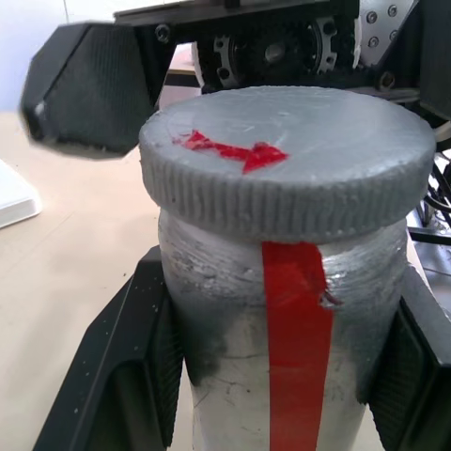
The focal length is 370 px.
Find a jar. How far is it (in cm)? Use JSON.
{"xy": [281, 330], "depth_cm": 5.8}
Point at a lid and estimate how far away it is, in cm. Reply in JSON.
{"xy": [289, 160], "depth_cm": 5.4}
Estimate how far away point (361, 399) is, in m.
0.072
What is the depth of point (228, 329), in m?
0.060
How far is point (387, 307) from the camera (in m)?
0.062
